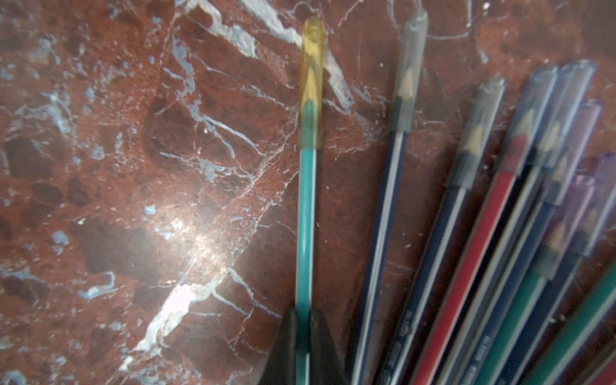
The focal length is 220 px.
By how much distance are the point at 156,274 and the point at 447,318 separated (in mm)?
129

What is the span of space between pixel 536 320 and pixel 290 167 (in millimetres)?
130

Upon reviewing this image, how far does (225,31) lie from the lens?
90 mm

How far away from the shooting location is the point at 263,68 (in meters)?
0.09

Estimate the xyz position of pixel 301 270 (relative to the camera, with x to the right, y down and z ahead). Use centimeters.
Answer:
(0.0, 3.1, 9.3)

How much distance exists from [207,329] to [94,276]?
0.05 meters

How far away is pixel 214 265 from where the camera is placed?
3.70 inches

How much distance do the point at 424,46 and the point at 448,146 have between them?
43 mm

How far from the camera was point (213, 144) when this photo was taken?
9.2 centimetres

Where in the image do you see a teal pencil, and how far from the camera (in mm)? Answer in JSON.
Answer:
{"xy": [305, 233], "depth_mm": 92}

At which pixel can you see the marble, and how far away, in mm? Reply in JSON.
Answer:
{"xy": [133, 166], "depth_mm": 90}

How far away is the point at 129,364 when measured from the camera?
94mm

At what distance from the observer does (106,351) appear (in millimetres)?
93

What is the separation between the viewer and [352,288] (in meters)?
0.10

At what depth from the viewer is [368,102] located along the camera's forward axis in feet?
0.31

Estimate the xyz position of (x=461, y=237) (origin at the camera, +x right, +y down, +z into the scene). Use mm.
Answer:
(75, 19, 102)
